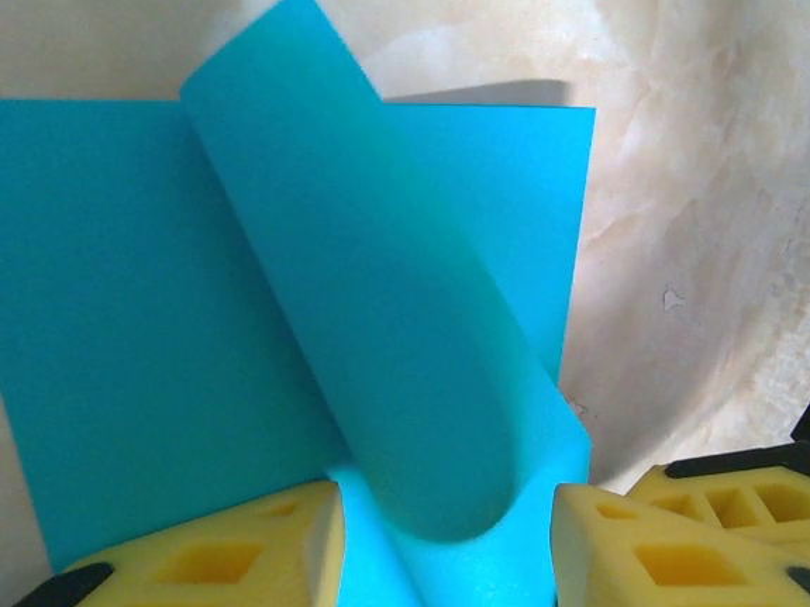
How far do I need to slide sideways to line up with the teal-blue paper at 405,289?
=> 0.5 centimeters left
Self-check: in my camera frame, up or down to aim at the teal-blue paper at 405,289?
a) up
b) down
=> a) up
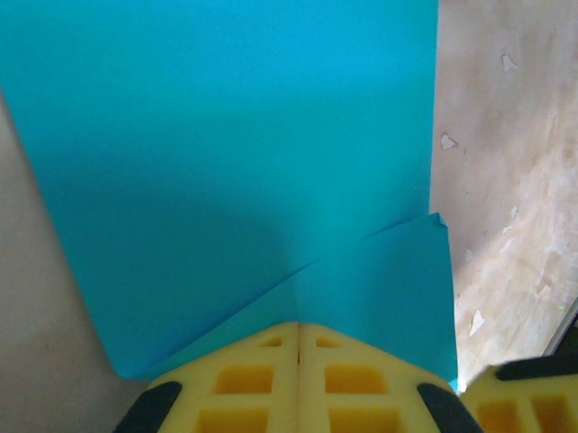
How far do I need to slide sideways to line up with the blue paper at 225,124?
=> 1.4 centimeters left
Self-check: in my camera frame, up or down to aim at the blue paper at 225,124?
a) up
b) down
=> a) up
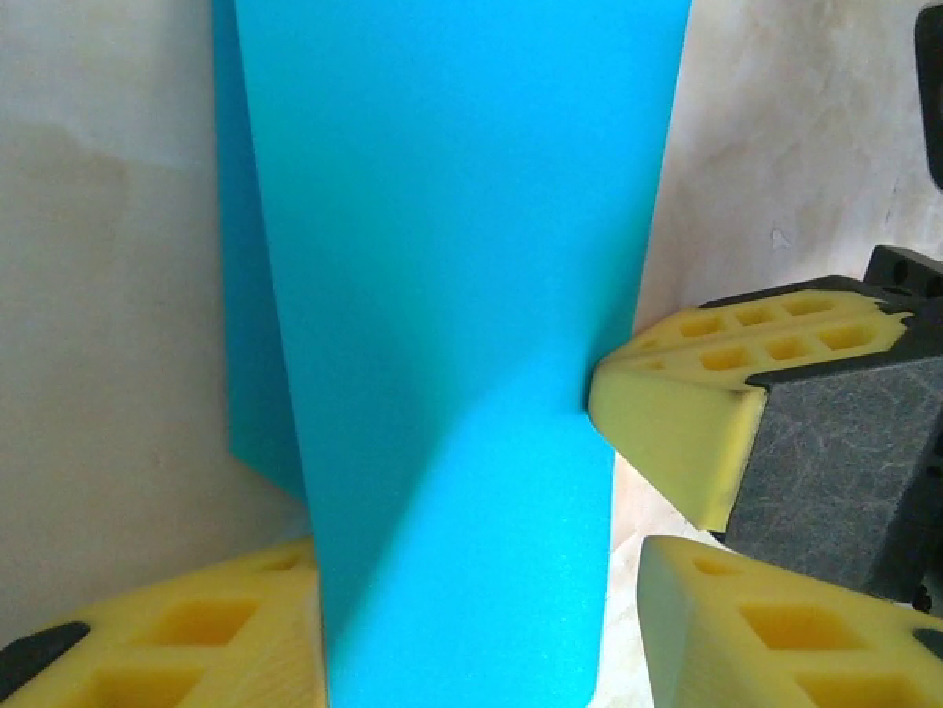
How far do I need to slide sideways to line up with the blue paper at 459,112?
=> 0.7 centimeters left
Self-check: in my camera frame, up or down to aim at the blue paper at 459,112?
a) up
b) down
=> a) up
